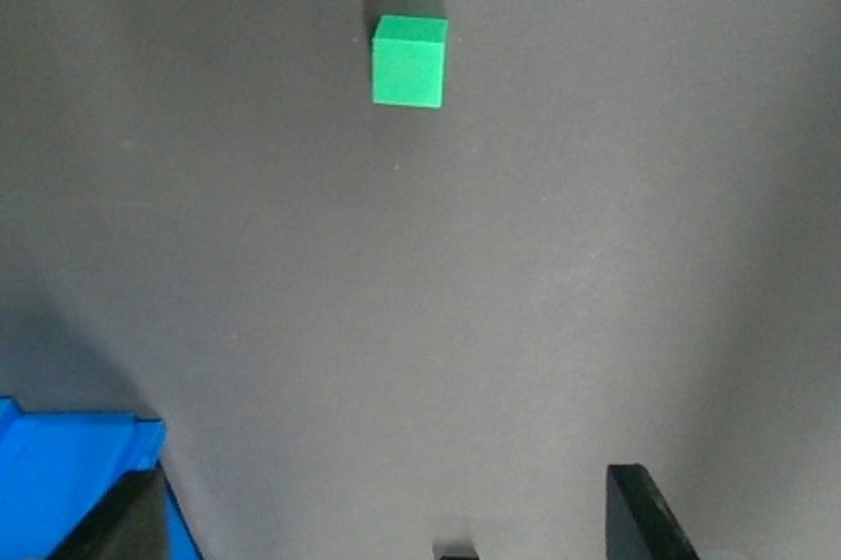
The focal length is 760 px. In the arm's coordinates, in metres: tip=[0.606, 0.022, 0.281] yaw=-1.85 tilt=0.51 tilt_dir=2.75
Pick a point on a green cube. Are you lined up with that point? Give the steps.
Green cube: pixel (411, 43)
Where the gripper would land: (443, 69)
Offset right in the picture: about -0.016 m
Offset up in the picture: about 0.012 m
Picture right, in the arm's axes = (cos(yaw), sin(yaw)) = (cos(-1.85), sin(-1.85)) = (-0.276, -0.961)
Picture up, in the arm's axes = (-sin(yaw), cos(yaw)) = (0.961, -0.276)
Move = offset right * picture right + offset up * picture up = -0.016 * (-0.276, -0.961) + 0.012 * (0.961, -0.276) = (0.016, 0.012) m
New position = tip + move = (0.606, 0.022) + (0.016, 0.012) = (0.622, 0.034) m
Length of the move = sqrt(0.016^2 + 0.012^2) = 0.02000 m
Lined up (within 0.02 m)? 0.02000 >= 0.02, so no
